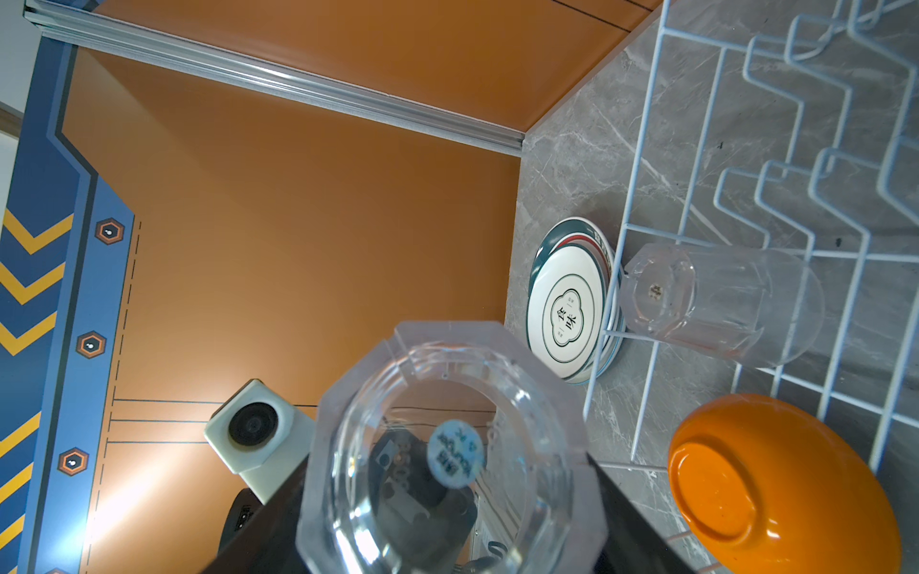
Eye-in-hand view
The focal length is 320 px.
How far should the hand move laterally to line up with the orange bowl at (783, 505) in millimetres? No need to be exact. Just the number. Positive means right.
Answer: 188
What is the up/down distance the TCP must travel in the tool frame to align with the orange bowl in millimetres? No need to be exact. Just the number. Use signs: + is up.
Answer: -99
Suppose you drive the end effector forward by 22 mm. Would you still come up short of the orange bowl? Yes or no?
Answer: yes
